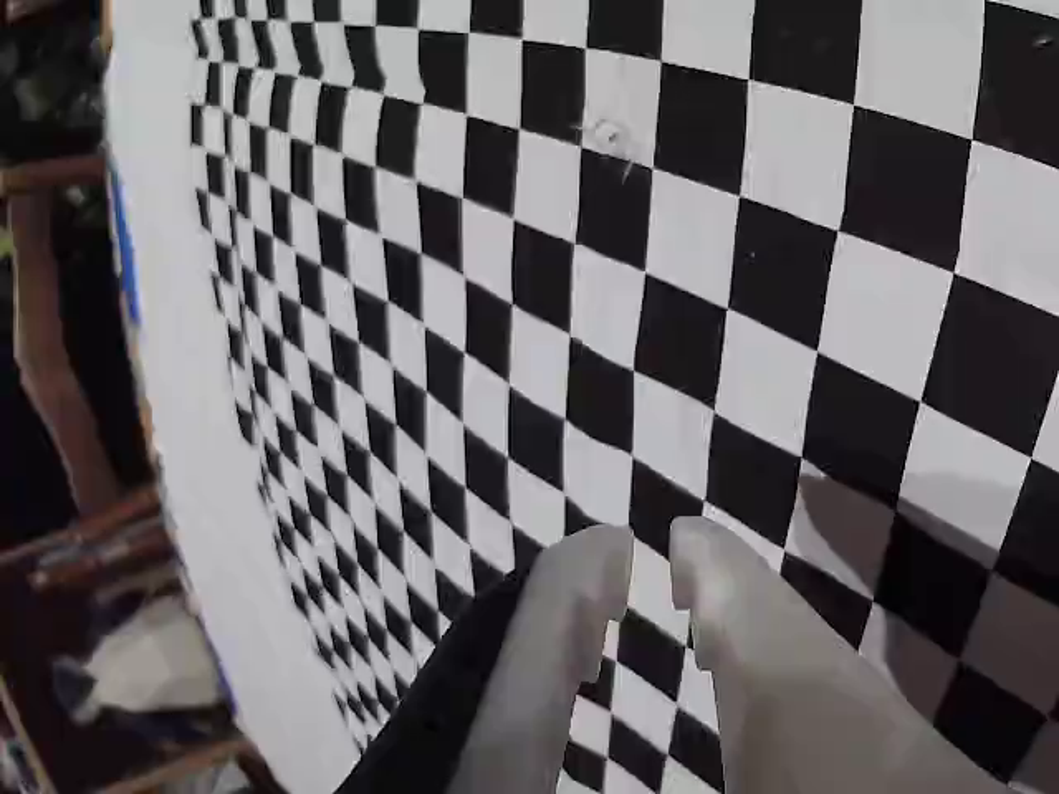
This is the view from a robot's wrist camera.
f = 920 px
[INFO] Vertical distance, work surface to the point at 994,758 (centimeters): 0.0
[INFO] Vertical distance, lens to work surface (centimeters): 11.6
